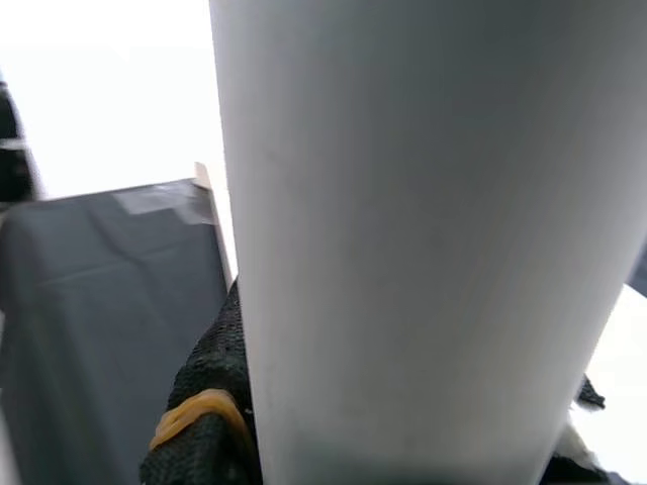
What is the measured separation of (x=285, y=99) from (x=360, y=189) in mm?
13

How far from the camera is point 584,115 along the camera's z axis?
0.039 m

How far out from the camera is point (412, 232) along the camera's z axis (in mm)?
43

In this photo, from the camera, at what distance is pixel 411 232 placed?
0.142ft

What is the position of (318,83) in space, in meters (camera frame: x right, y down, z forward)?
(0.000, -0.016, 0.041)

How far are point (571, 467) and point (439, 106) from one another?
2.36 inches

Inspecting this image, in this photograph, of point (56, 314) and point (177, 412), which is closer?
point (177, 412)

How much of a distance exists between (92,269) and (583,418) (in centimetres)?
34.0

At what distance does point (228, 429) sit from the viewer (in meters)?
0.062

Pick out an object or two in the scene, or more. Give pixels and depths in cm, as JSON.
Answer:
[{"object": "leg", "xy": [404, 231], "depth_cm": 4.3}]

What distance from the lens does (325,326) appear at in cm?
5.2

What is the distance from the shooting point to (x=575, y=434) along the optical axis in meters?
0.063

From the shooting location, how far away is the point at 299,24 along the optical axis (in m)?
0.040

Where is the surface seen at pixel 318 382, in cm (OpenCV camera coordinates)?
(-0.1, 2.0, 5.6)

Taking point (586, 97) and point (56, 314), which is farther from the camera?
point (56, 314)

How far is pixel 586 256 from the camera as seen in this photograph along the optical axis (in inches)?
1.81
